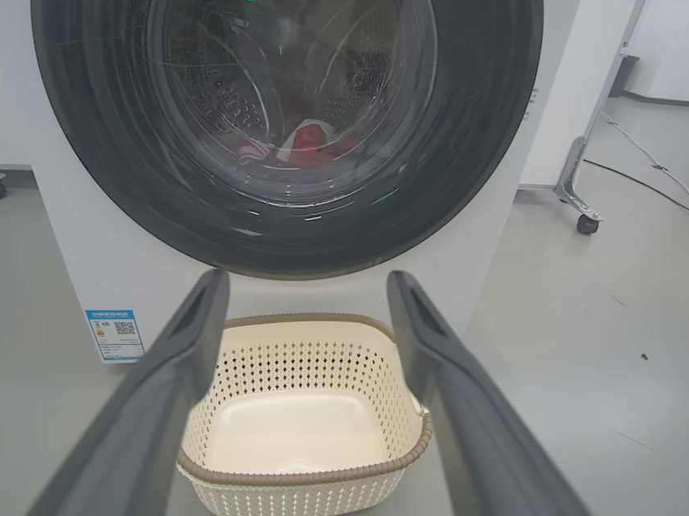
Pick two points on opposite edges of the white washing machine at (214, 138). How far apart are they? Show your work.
True span ≈ 53.3 cm
Endpoints: (25, 138), (531, 138)
Span in the image = 531 - 25 = 506 px
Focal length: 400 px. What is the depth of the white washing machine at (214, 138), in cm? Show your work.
Depth = focal length * true span / span in the image = 400 * 53.3 / 506 = 42.1 cm
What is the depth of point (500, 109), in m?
0.377
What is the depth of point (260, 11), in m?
0.406
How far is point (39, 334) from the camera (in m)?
0.635
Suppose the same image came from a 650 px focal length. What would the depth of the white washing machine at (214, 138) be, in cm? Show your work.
Depth = focal length * true span / span in the image = 650 * 53.3 / 506 = 68.5 cm
